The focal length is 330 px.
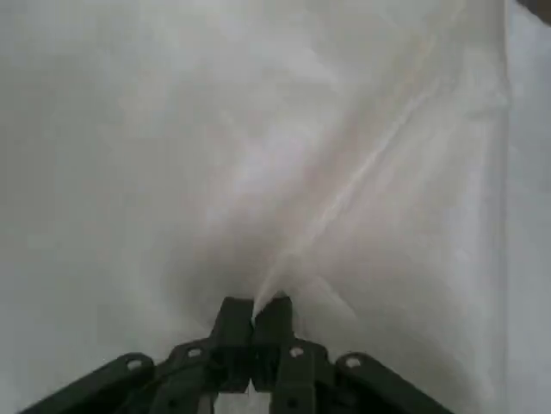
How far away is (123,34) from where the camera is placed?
0.184 m

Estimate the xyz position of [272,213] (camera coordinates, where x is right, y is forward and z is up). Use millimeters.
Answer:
(-3, 168, -1)

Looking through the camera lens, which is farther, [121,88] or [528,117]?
[121,88]

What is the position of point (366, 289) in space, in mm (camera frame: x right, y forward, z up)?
(43, 161, -38)

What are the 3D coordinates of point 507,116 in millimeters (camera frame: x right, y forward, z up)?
(110, 159, 45)

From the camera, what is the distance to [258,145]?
17.3 centimetres

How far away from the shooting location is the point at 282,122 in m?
0.172

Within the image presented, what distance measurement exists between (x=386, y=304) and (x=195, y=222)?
0.341 feet

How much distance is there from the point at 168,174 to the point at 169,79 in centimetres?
5.1

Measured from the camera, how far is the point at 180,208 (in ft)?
0.584

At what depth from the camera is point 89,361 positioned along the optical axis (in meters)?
0.176

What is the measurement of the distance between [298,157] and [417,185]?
59 millimetres

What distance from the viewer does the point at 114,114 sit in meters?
0.181

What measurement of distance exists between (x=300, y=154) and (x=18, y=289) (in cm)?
16.9

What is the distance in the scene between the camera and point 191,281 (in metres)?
0.172

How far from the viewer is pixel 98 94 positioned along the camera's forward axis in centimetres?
18.3

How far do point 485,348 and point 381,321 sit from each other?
47 millimetres

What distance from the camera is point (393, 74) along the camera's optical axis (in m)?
0.167

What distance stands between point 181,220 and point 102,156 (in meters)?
0.056
